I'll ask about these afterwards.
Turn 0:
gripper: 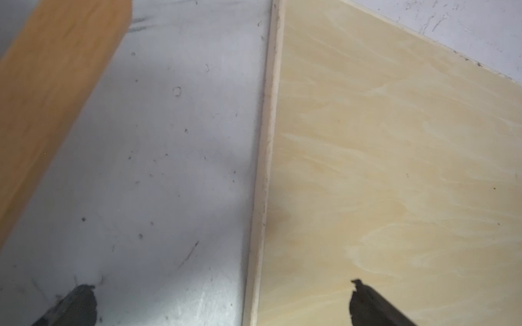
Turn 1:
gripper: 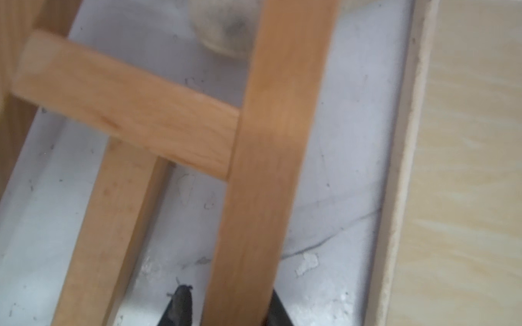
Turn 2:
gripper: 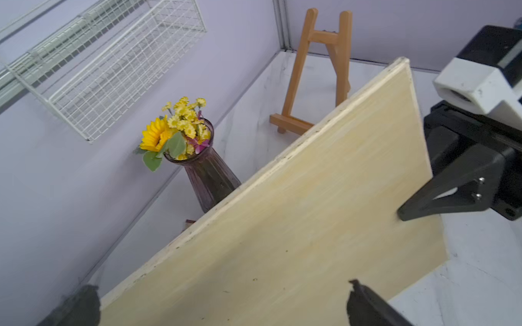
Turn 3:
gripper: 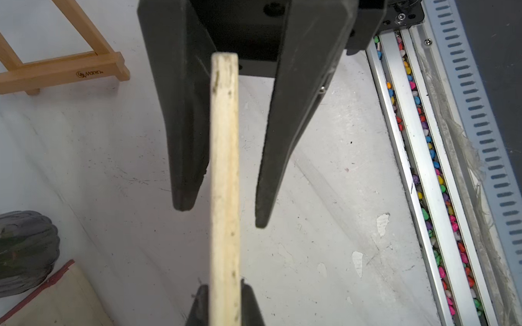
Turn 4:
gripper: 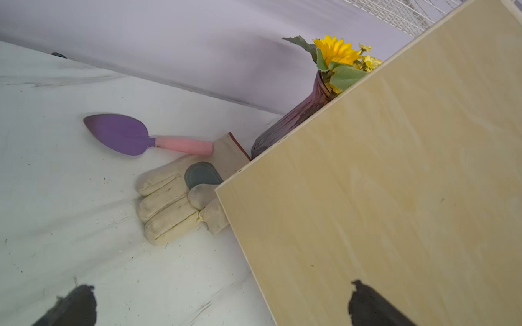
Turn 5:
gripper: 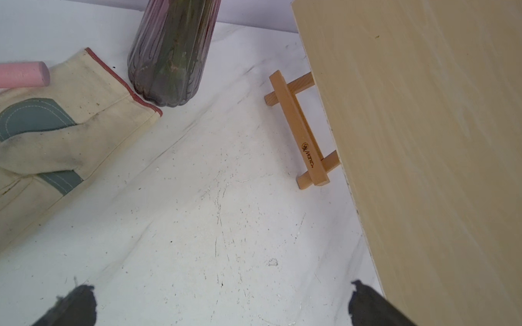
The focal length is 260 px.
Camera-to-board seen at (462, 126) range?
about 24.0 centimetres

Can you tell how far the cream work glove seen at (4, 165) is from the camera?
about 21.4 centimetres

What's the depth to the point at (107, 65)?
about 33.3 centimetres

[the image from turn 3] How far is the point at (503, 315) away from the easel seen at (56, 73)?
about 64.2 centimetres

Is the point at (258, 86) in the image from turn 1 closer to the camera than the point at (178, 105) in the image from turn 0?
yes

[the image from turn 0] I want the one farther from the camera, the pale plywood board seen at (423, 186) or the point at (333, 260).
the pale plywood board seen at (423, 186)

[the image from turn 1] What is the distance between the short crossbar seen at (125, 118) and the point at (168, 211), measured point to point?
about 4.6 centimetres

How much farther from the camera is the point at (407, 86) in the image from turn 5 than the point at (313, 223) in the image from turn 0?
12.5 centimetres

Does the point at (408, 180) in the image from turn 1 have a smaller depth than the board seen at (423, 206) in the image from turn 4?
yes

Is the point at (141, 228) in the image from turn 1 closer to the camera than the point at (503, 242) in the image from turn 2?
yes

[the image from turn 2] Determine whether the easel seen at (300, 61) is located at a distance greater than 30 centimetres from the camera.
yes

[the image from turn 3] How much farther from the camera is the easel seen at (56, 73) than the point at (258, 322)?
about 24.6 centimetres

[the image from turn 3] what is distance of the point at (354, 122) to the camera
about 37.9 centimetres

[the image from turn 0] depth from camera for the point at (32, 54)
about 6.0 centimetres

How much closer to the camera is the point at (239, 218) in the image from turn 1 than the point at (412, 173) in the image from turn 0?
11.9 centimetres

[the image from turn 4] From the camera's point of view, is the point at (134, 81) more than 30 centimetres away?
yes

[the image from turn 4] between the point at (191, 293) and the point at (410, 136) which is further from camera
the point at (191, 293)

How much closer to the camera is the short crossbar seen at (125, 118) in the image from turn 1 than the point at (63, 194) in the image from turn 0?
2.2 centimetres

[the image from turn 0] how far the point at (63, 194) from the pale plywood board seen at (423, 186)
about 21.1 centimetres

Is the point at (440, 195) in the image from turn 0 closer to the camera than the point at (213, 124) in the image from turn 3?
no

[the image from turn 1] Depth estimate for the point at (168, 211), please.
about 9.9 centimetres

